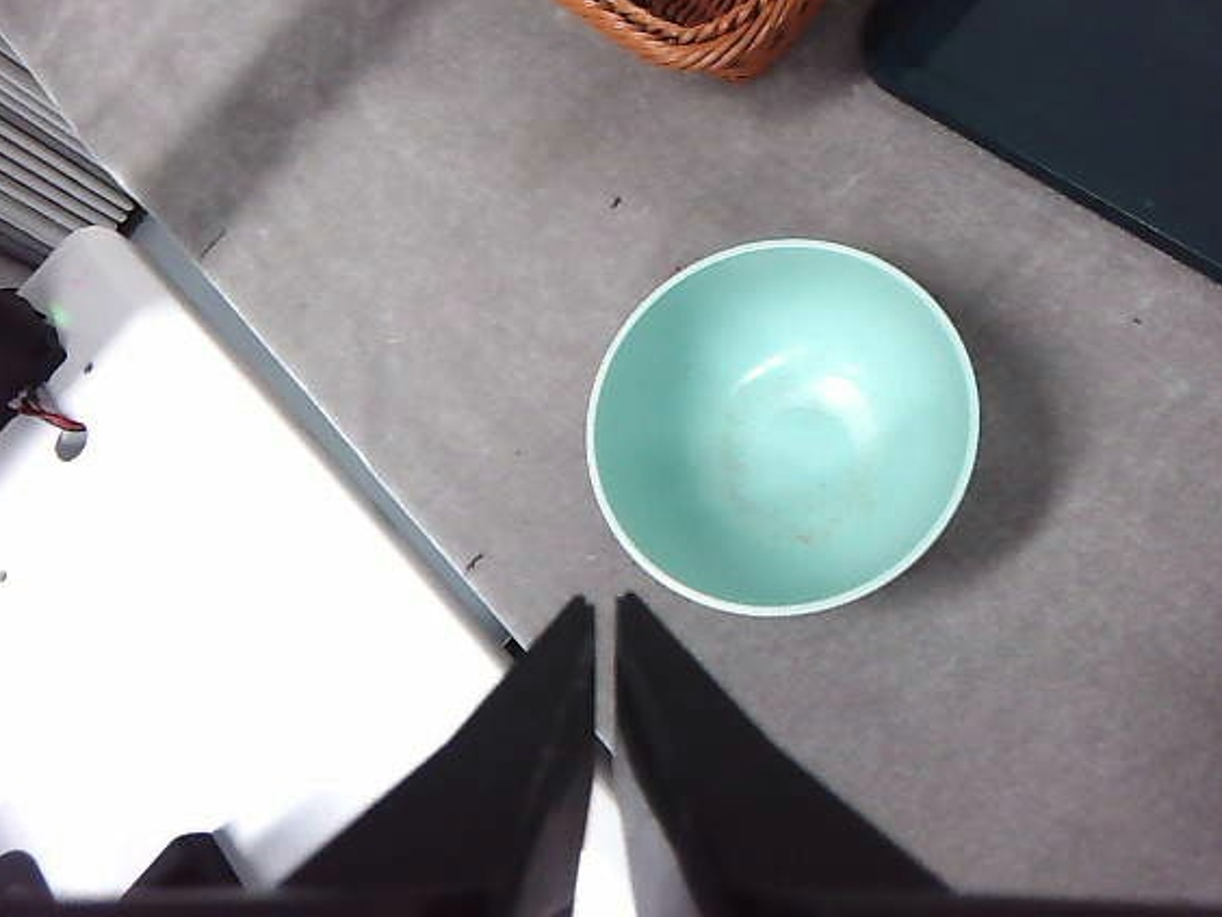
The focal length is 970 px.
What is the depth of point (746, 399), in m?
0.35
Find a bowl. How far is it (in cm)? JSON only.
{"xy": [783, 408], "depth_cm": 34.8}
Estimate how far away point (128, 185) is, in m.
0.52
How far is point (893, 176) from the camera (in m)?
0.37
